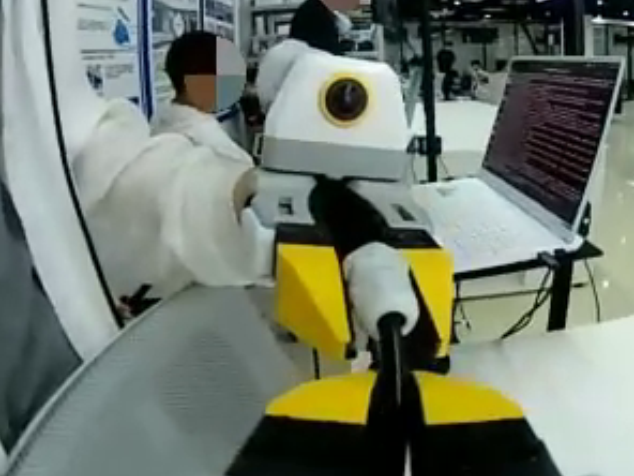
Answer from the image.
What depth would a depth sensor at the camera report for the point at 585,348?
It's roughly 53.5 cm from the lens.
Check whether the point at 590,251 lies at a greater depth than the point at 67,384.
Yep.
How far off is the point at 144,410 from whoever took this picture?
I'd estimate 27.7 cm.
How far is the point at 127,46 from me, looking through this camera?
About 204.2 cm from the camera.
